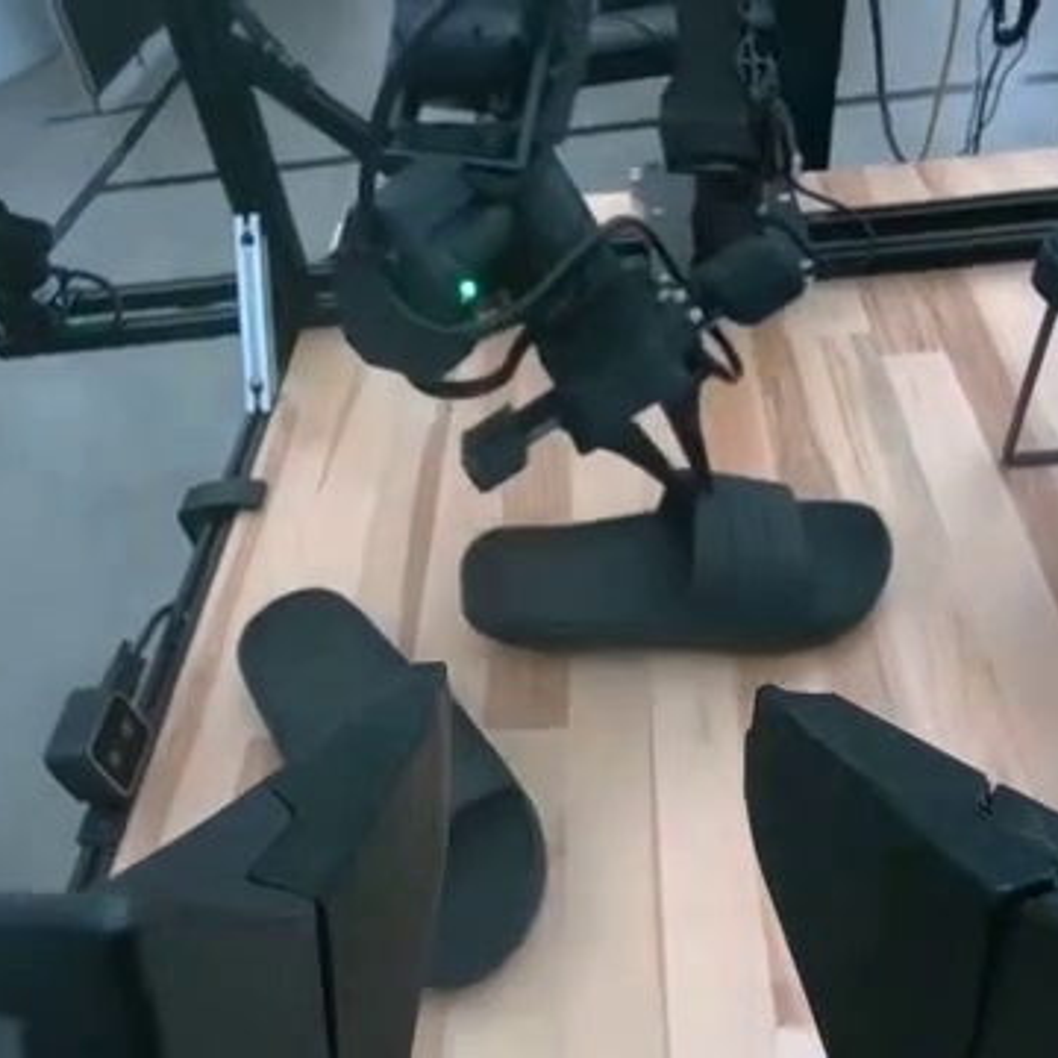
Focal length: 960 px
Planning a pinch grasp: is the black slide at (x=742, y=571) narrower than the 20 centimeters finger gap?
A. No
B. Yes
B. Yes
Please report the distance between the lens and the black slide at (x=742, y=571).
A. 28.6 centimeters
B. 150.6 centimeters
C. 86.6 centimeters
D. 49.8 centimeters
D. 49.8 centimeters
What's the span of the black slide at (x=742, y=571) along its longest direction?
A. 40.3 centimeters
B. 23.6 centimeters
B. 23.6 centimeters
